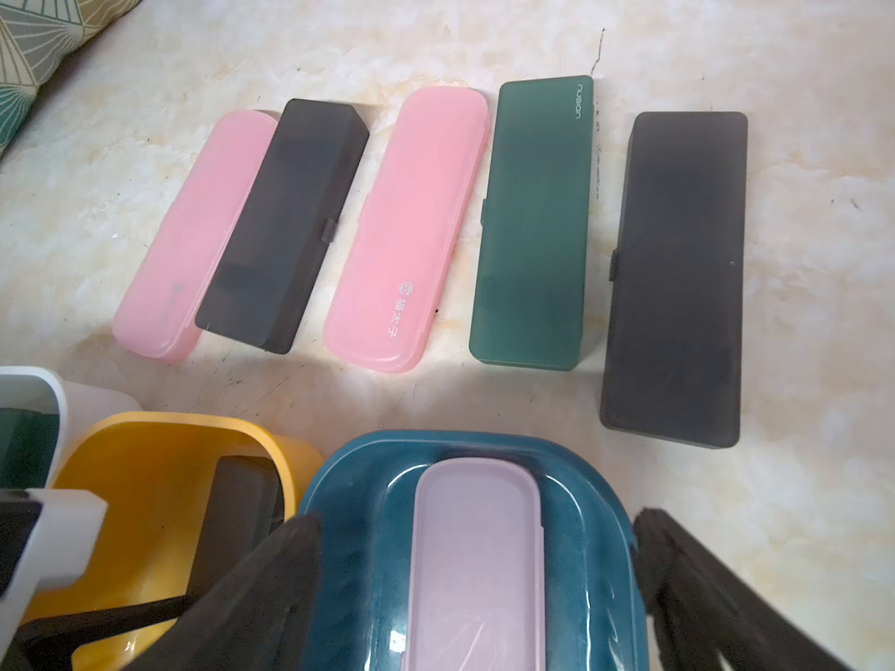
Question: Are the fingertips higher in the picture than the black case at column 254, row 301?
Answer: No.

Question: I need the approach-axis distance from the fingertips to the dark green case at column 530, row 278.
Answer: About 7.0 inches.

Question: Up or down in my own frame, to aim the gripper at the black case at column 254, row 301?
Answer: Down.

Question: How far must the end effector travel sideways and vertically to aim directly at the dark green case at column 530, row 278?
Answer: Right 1.3 inches, up 0.2 inches.

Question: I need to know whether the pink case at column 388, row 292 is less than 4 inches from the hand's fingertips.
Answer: No.

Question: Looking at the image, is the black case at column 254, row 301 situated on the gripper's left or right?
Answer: Left.

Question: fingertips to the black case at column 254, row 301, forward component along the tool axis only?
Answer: About 8.2 inches.

